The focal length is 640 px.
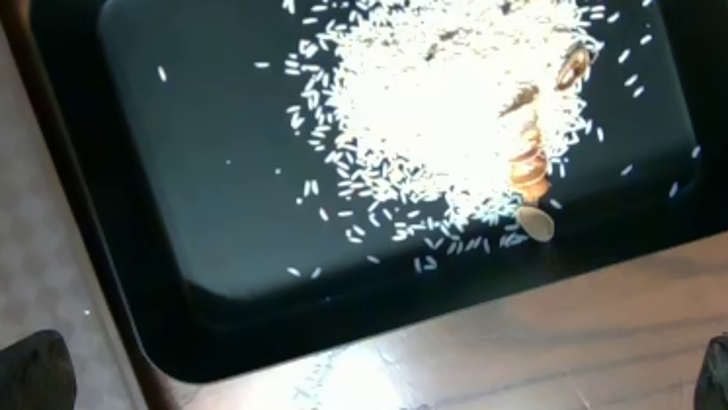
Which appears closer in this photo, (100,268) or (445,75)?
(445,75)

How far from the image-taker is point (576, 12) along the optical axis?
0.920 feet

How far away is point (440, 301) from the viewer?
0.931 feet

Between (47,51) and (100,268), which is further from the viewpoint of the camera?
(100,268)

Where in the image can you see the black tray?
(207,260)

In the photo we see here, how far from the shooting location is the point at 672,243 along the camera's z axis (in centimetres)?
26.7

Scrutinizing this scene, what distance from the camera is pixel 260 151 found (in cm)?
29.8

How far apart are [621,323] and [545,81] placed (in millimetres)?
122

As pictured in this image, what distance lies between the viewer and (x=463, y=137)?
29.0 centimetres

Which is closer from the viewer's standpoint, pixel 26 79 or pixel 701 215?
pixel 701 215

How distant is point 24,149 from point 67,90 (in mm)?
55

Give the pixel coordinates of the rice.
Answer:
[422,104]

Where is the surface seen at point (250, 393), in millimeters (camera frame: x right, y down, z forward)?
(-56, 92, 321)

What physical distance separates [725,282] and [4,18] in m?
0.363

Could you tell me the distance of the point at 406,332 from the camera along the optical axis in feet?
1.021

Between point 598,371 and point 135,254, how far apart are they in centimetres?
22.4

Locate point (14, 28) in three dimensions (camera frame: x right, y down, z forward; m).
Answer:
(-0.165, -0.084, 0.296)

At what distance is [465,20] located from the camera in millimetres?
280

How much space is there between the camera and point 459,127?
289 mm
